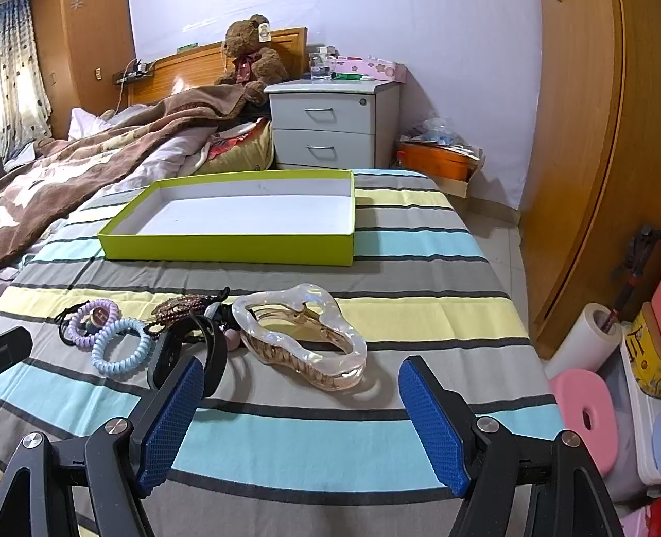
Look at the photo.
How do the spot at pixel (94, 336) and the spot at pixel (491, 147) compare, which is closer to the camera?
The spot at pixel (94, 336) is closer to the camera.
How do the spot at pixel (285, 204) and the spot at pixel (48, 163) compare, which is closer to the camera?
The spot at pixel (285, 204) is closer to the camera.
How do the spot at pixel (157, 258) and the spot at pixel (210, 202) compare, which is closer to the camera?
The spot at pixel (157, 258) is closer to the camera.
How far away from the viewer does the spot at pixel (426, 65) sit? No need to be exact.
It's about 113 centimetres away.
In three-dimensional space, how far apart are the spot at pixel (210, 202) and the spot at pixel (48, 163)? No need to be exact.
Best guess: 152 centimetres.
